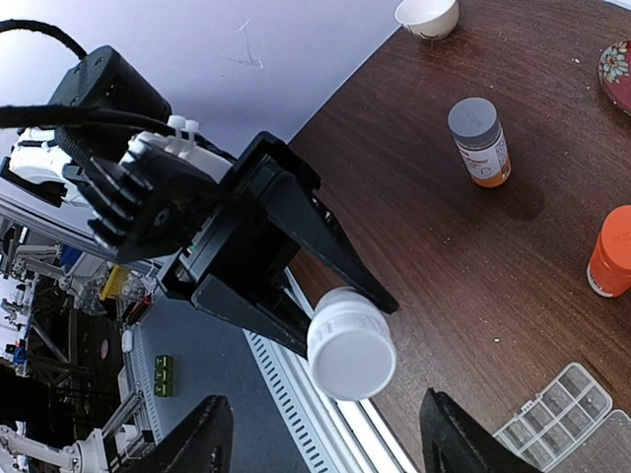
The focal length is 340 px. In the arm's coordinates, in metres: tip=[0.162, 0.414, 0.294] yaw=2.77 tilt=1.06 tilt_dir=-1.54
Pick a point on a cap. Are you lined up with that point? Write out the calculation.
Cap: at (351, 349)
Going straight down, the gripper lands at: (483, 393)
Gap right in the image: about 0.005 m (measured in the arm's xy plane; from this camera angle, the point appears left of the landing spot)
Gap up in the image: about 0.021 m
Image right, in the arm's axes = (cos(yaw), sin(yaw)) = (cos(2.77), sin(2.77)) = (-0.932, 0.363)
Image up, in the arm's axes = (-sin(yaw), cos(yaw)) = (-0.363, -0.932)
Move = gap right * image right + gap up * image up = 0.005 * (-0.932, 0.363) + 0.021 * (-0.363, -0.932) = (-0.012, -0.018) m
Goal = tip + move = (0.162, 0.414) + (-0.012, -0.018) = (0.150, 0.396) m
Distance to move = sqrt((-0.012)^2 + (-0.018)^2) = 0.022 m
Lined up (within 0.02 m)? 0.022 >= 0.02, so no
